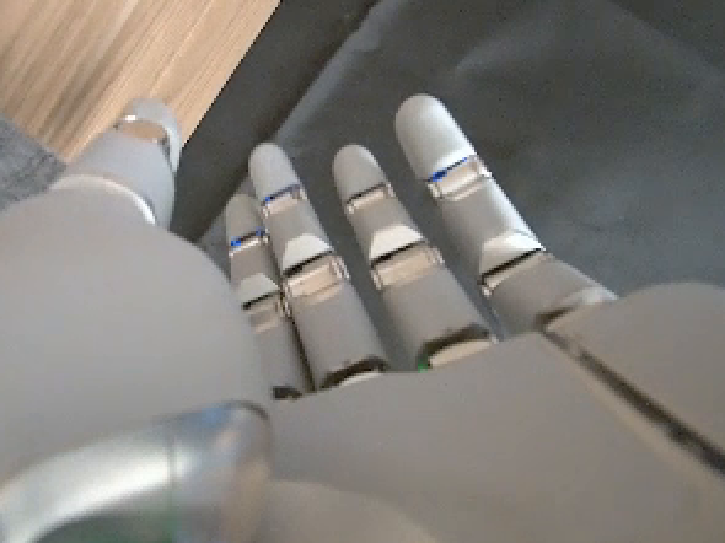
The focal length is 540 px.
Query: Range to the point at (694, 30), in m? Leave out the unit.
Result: 0.40
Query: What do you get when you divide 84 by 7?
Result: It is 12.
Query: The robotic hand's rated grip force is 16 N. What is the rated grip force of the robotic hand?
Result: The robotic hand's rated grip force is 16 N.
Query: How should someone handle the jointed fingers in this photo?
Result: Bend them gently and only in the direction their joints allow.
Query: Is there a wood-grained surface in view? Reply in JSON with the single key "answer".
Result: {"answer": "yes"}
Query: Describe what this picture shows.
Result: A pale gray robotic hand with jointed fingers reaches out over a dark, slightly creased surface, with a piece of light wood in the upper left corner.
